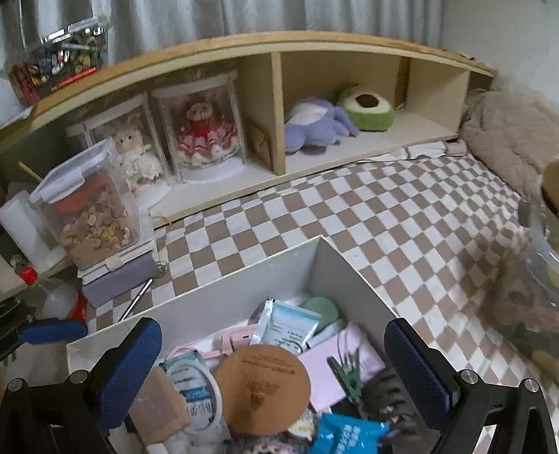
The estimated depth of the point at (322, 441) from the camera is 7.0 in.
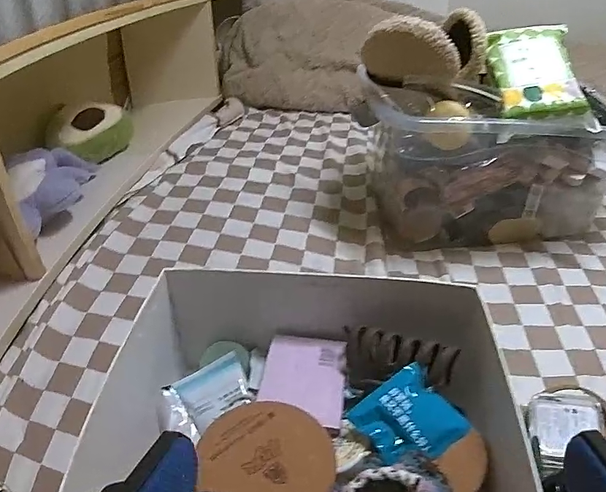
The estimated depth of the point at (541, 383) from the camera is 15.1 in.
